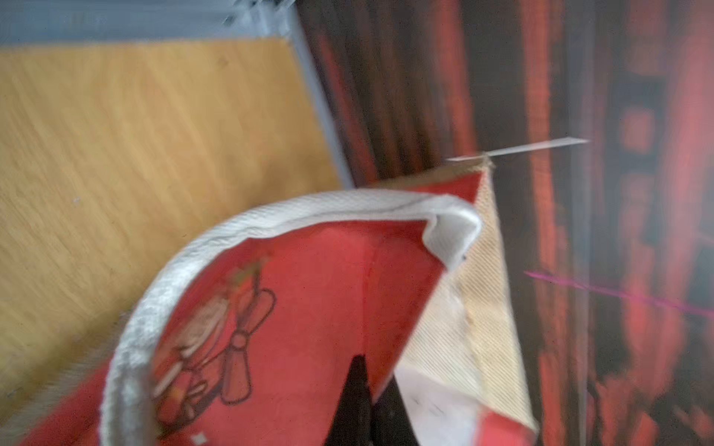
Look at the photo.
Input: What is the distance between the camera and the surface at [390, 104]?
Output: About 27.6 cm
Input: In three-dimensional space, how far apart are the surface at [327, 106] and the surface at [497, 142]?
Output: About 21.1 cm
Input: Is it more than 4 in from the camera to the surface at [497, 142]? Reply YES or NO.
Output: YES
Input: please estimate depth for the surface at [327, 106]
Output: About 32.6 cm
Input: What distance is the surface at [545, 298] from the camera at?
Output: About 26.4 cm
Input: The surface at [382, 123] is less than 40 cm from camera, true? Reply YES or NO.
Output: YES
